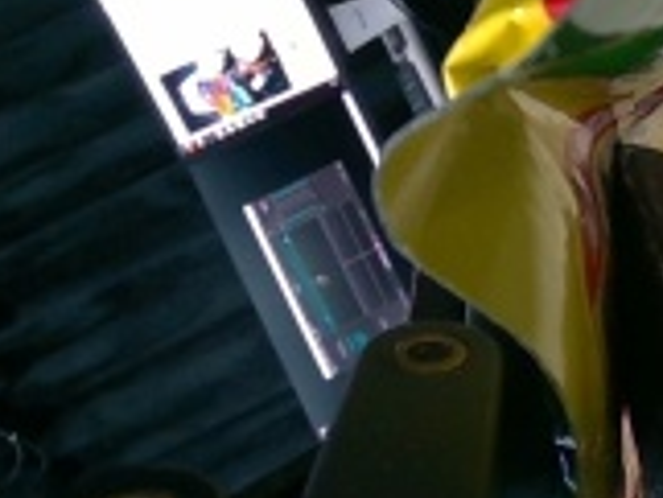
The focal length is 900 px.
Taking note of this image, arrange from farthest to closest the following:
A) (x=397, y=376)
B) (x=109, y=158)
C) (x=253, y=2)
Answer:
(x=109, y=158) → (x=253, y=2) → (x=397, y=376)

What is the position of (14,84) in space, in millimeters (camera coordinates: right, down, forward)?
(-931, -501, 2943)

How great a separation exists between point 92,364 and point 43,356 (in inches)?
5.90

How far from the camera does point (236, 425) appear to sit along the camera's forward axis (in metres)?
2.81

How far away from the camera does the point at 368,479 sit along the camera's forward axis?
6.5 centimetres

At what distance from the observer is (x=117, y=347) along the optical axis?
2.87 meters

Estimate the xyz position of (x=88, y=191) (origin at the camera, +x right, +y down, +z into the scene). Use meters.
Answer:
(-0.705, -0.175, 2.890)

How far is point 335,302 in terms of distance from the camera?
2212 mm

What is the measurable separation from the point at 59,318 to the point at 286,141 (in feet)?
3.54

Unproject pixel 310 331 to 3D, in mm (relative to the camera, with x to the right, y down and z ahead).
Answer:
(-39, 199, 2231)

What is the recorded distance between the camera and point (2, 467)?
289.5 cm

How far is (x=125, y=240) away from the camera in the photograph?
2.86 metres

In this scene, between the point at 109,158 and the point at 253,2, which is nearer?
the point at 253,2

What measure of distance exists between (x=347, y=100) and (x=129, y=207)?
0.95 metres

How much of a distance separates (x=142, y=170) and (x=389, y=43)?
1.05 metres

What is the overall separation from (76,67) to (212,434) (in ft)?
3.87

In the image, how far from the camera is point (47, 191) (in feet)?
9.56

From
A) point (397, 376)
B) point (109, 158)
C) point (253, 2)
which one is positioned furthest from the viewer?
point (109, 158)

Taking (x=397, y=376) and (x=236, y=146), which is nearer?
(x=397, y=376)

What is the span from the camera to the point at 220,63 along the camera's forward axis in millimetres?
2205

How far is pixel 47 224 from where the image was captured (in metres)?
2.91

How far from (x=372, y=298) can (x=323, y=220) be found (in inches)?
8.78
